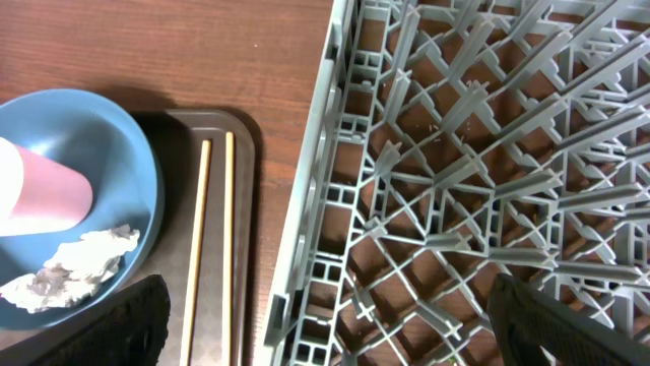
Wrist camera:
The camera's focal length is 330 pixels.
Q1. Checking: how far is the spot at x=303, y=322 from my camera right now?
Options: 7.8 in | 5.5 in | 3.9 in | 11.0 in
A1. 11.0 in

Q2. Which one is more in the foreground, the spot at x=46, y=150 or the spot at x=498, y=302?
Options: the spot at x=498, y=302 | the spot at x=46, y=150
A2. the spot at x=498, y=302

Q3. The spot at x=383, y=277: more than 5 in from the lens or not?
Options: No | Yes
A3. Yes

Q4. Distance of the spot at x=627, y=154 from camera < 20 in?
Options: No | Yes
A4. Yes

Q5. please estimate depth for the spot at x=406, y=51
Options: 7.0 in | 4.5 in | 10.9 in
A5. 10.9 in

